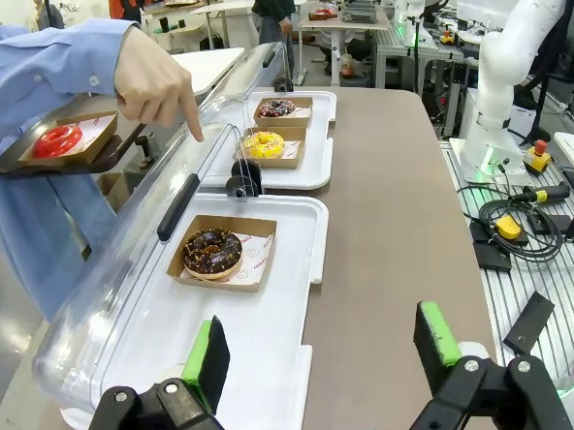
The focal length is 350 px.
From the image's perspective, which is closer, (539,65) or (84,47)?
(84,47)

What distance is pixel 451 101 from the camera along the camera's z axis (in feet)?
7.376

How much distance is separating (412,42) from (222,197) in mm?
2105

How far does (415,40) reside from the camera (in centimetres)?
198.7

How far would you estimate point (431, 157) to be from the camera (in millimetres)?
731

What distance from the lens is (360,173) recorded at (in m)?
0.696

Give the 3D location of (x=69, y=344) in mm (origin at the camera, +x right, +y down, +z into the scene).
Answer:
(-195, 116, 258)

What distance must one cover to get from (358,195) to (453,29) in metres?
2.359

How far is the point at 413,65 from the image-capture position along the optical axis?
2.722 m

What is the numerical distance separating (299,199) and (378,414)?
0.368 metres

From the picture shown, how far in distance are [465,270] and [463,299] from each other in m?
0.057

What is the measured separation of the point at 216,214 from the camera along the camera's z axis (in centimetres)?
62.0

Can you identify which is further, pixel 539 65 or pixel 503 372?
pixel 539 65

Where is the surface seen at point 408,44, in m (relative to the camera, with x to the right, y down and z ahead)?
(0.820, -1.154, 2.082)

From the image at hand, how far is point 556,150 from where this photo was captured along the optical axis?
235.1 cm

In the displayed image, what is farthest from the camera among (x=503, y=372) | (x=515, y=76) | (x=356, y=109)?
(x=356, y=109)

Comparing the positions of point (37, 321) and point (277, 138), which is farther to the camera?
point (37, 321)

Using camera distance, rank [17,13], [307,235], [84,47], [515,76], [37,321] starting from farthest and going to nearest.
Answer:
[17,13] → [37,321] → [515,76] → [307,235] → [84,47]

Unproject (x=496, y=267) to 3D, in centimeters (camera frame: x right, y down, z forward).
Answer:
(45.0, 11.3, 65.6)

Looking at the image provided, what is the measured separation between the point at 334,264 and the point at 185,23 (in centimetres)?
422.8

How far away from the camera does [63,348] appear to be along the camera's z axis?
0.256 metres

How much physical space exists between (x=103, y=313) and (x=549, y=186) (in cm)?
105.3

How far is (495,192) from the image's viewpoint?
84.5 cm
